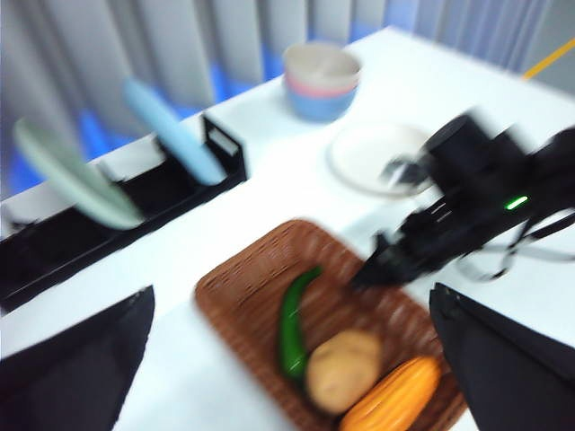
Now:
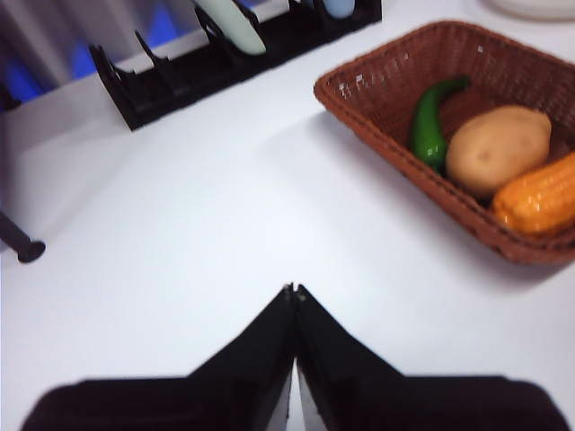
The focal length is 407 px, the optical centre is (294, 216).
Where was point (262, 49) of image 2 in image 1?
[141, 221]
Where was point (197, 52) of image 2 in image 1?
[68, 213]
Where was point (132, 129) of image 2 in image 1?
[1, 314]
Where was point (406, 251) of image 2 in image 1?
out of view
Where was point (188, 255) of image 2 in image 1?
out of view
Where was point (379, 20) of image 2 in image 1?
[247, 179]
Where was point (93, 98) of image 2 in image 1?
out of view
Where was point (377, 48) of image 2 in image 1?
[247, 251]
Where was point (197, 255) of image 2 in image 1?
out of view
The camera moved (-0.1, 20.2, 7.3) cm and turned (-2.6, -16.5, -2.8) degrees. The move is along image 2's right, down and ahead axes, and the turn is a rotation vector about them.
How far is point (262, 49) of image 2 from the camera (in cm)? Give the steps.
Same point in image 1: (141, 221)
Lens distortion: small
Corrected for the turn = (141, 221) rotated by (2.6, 16.5, 2.8) degrees = (265, 198)
Parallax in y = 198 - 49 = 149 px
Pixels from centre = 198 - 216 = -18 px
Depth = (focal length · move down - pixels from centre · move ahead) / parallax = (407 · 20.2 - (-18) · 7.3) / 149 = (8221.4 - (-131.4)) / 149 = 8352.8 / 149 = 56.1 cm
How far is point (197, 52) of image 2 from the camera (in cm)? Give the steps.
Same point in image 1: (68, 213)
Lens distortion: small
Corrected for the turn = (68, 213) rotated by (2.6, 16.5, 2.8) degrees = (204, 188)
Parallax in y = 188 - 52 = 136 px
Pixels from centre = 188 - 216 = -28 px
Depth = (focal length · move down - pixels from centre · move ahead) / parallax = (407 · 20.2 - (-28) · 7.3) / 136 = (8221.4 - (-204.4)) / 136 = 8425.8 / 136 = 62.0 cm
